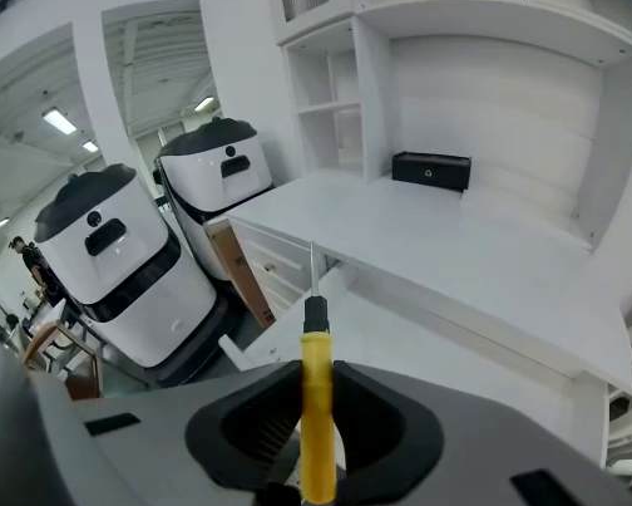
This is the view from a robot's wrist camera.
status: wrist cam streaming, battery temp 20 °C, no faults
**how far between the screwdriver at pixel <316, 371> and point <159, 306>
Roughly is fine.**
90 cm

**Tell me the distance from the viewpoint to the screwdriver at pixel <316, 371>. Roughly is fine.**
9 cm

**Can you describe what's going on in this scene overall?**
A gripper is in front of a white desk with shelves above it and an open drawer. Two white machines with dark tops stand to the left, and a person in dark clothes is in the background. The ceiling has bright rectangular lights.

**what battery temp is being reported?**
20 °C

**How far into the scene is point <174, 283>, counting from the camera? Roughly is fine.**
74 cm

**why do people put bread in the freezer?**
Freezing slows mold and staling, so the bread keeps for longer.

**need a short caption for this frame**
Gripper view of a white desk with shelves

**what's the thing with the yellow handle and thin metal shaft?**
It's a screwdriver, pointing up from between the gripper's fingers.

